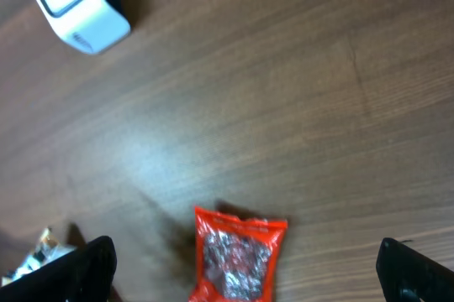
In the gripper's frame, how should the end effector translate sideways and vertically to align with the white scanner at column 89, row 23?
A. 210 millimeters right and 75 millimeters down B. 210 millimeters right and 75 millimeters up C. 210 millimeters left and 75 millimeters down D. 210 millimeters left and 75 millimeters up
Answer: D
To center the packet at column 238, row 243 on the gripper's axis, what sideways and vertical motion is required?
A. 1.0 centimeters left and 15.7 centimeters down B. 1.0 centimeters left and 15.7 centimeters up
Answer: A
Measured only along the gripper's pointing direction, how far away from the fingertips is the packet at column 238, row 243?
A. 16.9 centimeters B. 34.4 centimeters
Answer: A
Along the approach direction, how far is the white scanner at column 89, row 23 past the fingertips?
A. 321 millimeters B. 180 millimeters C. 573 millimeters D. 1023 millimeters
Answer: A
